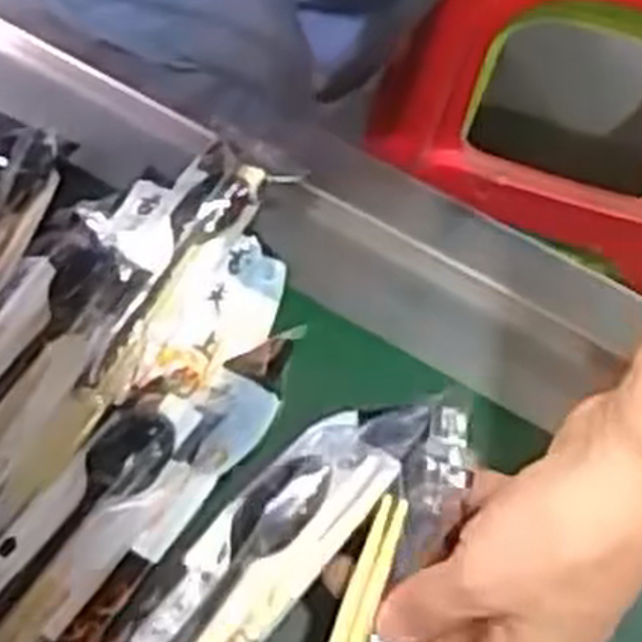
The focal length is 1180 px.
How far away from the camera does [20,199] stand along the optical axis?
53.5 cm

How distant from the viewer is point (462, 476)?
0.403 metres

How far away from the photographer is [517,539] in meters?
0.354

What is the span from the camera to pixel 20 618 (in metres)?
0.447

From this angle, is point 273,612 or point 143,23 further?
point 143,23

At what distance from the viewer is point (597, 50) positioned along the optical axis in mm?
1362

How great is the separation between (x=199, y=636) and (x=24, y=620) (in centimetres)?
7.7

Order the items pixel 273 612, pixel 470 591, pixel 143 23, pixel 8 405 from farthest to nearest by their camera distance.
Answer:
pixel 143 23
pixel 8 405
pixel 273 612
pixel 470 591

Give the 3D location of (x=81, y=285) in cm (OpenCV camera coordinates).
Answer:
(-10.0, -1.5, 49.0)

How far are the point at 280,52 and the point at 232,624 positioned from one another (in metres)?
0.325

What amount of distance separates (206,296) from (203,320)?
0.036 ft

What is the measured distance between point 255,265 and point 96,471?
0.388 feet

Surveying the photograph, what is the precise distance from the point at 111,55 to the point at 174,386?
0.619 feet

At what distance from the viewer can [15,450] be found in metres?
0.464

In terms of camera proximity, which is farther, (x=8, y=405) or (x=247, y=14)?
(x=247, y=14)

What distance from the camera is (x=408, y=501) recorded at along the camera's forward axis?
0.408 meters

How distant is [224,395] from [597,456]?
0.194 m

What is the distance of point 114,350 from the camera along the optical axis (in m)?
0.494

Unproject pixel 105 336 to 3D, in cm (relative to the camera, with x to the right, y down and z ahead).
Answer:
(-9.0, 0.6, 49.2)

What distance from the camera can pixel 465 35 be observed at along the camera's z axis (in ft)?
3.209

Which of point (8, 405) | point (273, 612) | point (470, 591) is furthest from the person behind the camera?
point (8, 405)

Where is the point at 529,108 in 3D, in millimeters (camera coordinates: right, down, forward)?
(244, -251, 1392)
